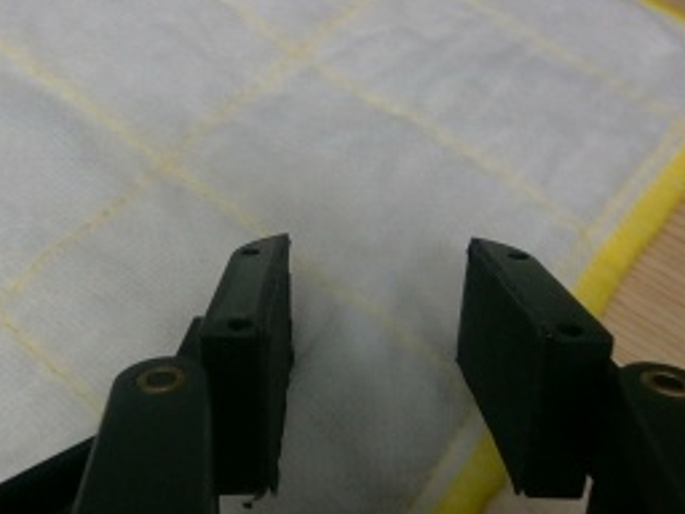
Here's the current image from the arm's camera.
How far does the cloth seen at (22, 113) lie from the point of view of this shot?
130 mm.
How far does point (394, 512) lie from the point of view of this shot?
99 mm.
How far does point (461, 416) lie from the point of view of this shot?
108 mm.
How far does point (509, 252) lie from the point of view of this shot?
91 mm.
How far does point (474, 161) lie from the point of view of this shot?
138 mm.
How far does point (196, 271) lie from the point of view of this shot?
116 mm.
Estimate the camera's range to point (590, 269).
127 mm.
